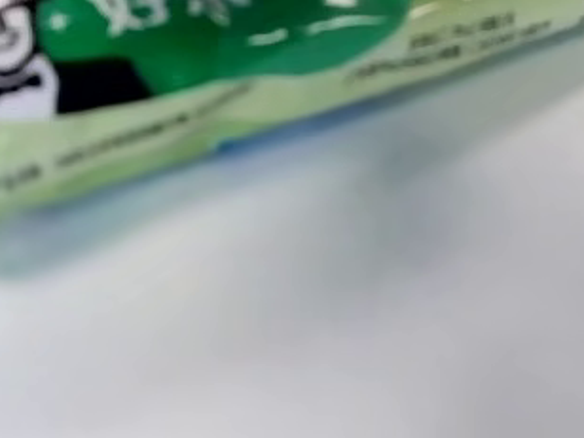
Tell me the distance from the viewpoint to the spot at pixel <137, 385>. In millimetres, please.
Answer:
117 mm
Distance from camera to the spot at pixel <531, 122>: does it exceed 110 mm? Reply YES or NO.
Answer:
YES
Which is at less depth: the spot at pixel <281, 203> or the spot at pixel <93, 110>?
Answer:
the spot at pixel <93, 110>
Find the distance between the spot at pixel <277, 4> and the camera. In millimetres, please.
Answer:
120 mm
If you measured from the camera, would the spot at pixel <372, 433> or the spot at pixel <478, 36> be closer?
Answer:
the spot at pixel <372, 433>
